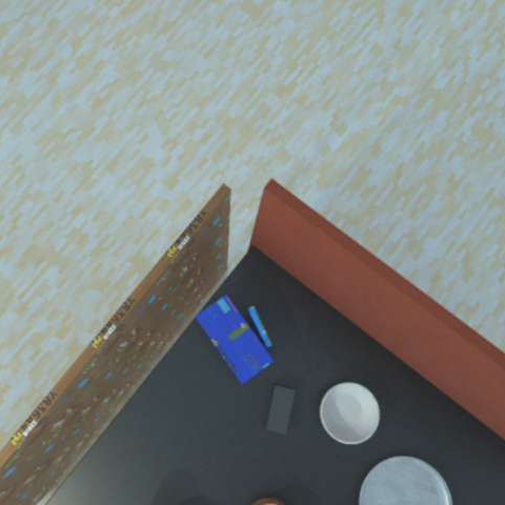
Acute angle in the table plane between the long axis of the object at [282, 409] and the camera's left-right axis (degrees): 77 degrees
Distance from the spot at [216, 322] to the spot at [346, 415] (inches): 14 inches
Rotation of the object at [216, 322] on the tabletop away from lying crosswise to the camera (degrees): 54 degrees
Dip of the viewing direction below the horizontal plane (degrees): 79 degrees
